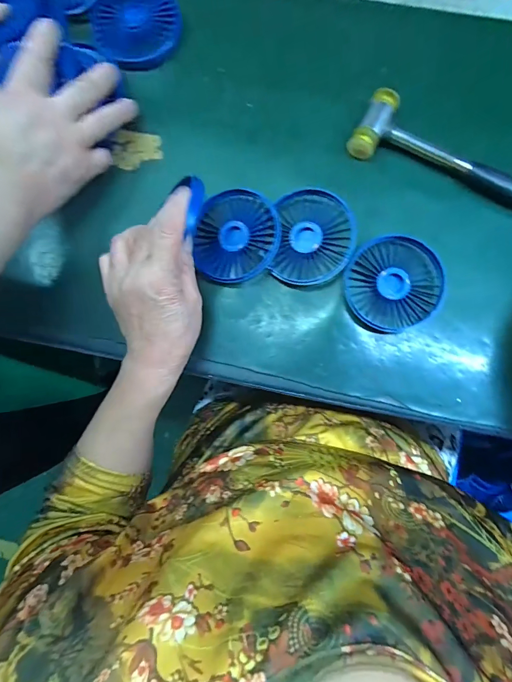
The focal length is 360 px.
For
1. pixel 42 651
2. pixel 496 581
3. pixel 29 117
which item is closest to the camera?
pixel 42 651

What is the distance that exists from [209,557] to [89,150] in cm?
33.6

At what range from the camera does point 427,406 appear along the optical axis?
1.068ft

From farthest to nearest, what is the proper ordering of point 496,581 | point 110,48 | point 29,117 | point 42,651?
1. point 110,48
2. point 29,117
3. point 496,581
4. point 42,651

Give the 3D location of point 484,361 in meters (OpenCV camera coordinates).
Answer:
(0.209, 0.019, 0.325)

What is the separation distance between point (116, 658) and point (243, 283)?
10.60 inches

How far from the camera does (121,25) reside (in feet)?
1.15

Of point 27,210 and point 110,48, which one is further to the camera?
point 110,48

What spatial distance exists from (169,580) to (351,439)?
215 mm

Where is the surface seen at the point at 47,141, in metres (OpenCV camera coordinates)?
(-0.171, -0.164, 0.291)

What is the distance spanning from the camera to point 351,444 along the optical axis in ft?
1.12

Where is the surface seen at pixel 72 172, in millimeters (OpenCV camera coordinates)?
(-161, -147, 311)

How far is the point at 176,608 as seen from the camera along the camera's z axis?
16.8cm

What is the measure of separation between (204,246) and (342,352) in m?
0.17

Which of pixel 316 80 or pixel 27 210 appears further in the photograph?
pixel 316 80

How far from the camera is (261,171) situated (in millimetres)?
350

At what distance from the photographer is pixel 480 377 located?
32.3 centimetres

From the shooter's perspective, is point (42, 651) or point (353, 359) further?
point (353, 359)

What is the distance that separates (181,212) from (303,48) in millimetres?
239

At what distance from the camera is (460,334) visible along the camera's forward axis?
326 millimetres

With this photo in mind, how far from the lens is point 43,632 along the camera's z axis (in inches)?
6.59

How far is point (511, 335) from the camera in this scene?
0.33 metres
